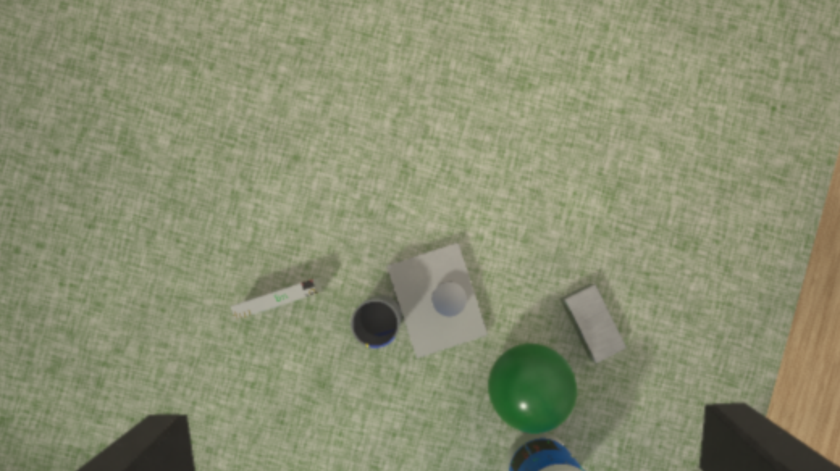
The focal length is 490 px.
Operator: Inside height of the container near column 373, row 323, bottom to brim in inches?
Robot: 2 in
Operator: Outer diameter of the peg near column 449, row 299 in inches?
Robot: 1 in
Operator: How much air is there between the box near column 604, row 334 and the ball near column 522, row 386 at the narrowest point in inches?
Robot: 1 in
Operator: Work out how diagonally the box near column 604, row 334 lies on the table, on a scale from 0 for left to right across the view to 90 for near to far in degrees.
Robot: 64°
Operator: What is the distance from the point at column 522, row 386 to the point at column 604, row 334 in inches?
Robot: 4 in
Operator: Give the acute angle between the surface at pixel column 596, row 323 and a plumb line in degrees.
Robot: 90°
